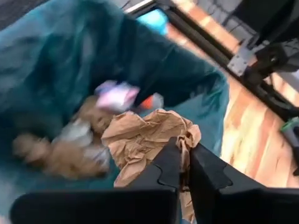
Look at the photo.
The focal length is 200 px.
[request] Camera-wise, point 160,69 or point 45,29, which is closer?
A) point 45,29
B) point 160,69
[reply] A) point 45,29
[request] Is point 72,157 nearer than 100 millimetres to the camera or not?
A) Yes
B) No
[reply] B) No
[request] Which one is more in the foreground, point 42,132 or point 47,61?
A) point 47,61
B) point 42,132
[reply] A) point 47,61
